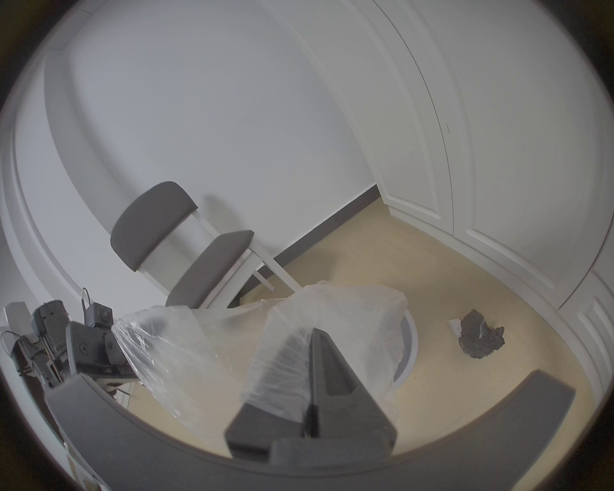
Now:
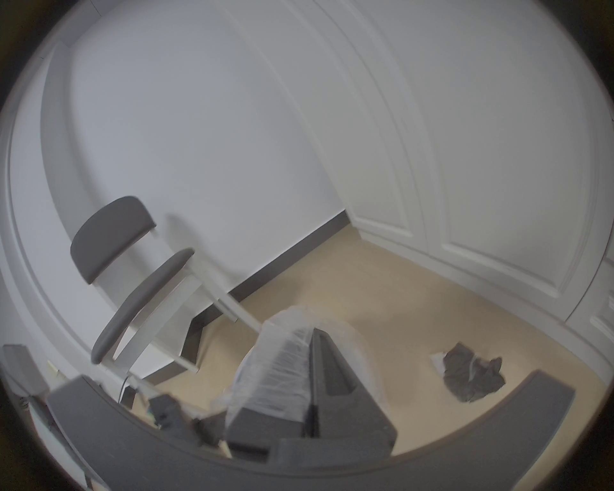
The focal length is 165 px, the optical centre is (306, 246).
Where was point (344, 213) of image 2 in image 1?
[376, 188]
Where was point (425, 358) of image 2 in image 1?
[445, 322]
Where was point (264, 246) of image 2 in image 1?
[299, 220]
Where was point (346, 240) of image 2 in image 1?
[376, 215]
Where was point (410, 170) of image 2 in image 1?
[446, 166]
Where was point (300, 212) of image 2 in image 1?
[332, 187]
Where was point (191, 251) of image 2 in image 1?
[251, 233]
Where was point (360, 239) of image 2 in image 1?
[389, 215]
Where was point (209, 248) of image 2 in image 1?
[247, 224]
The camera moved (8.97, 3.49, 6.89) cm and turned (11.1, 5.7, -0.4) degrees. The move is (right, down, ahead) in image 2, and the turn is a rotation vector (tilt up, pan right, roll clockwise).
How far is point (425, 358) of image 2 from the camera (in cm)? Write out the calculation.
Match in image 1: (445, 322)
Lens distortion: too large to triangulate
Estimated depth ≈ 28.4 cm
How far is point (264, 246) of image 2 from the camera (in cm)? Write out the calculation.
Match in image 1: (299, 220)
Lens distortion: small
With the camera's turn undone = (299, 220) rotated by (-11.1, -5.7, 0.4) degrees = (283, 252)
Disparity in x = 283 − 264 = 19 px
Pixels from centre = 283 − 306 = -23 px
Depth = (focal length × move right − pixels from centre × move ahead) / disparity = (165 × 8.97 − (-23) × 6.89) / 19 = (1480.05 − (-158.47)) / 19 = 1638.52 / 19 = 86.2 cm
